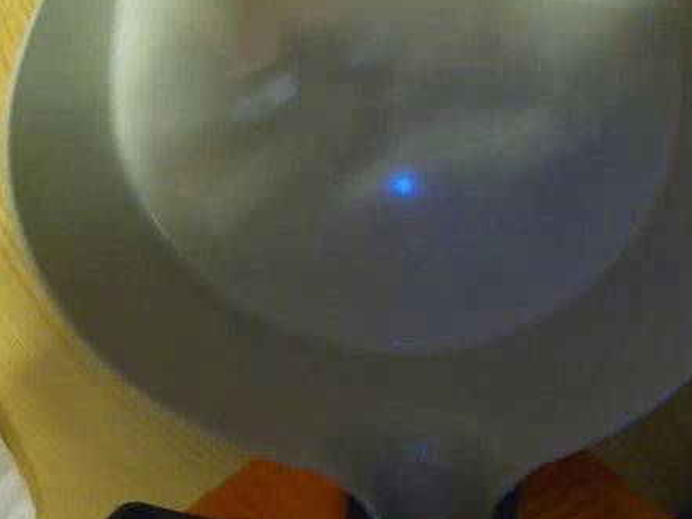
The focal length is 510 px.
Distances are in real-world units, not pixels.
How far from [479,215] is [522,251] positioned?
18 millimetres

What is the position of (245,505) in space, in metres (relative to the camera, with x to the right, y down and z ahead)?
(-0.023, 0.058, 0.093)

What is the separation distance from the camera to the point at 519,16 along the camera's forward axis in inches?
5.15

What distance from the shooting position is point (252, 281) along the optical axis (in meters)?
0.149

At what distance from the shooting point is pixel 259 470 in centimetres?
10.7

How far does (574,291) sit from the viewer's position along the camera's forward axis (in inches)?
5.58

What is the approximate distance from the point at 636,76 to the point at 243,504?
173mm

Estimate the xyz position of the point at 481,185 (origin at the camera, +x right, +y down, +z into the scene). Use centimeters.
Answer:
(4.0, -2.5, 14.3)

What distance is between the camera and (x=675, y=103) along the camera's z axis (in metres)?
0.130

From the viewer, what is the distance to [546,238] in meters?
0.142

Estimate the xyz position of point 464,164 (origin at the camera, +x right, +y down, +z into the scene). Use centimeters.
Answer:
(3.5, -3.2, 14.3)

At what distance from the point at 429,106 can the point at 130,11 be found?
0.344 ft

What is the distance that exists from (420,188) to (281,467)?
9.4cm

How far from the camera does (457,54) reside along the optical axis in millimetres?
136

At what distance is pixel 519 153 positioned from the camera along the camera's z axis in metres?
0.141

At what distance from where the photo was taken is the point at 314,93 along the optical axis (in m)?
0.142

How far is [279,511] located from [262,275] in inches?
3.11

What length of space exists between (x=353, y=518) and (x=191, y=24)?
15.6 centimetres
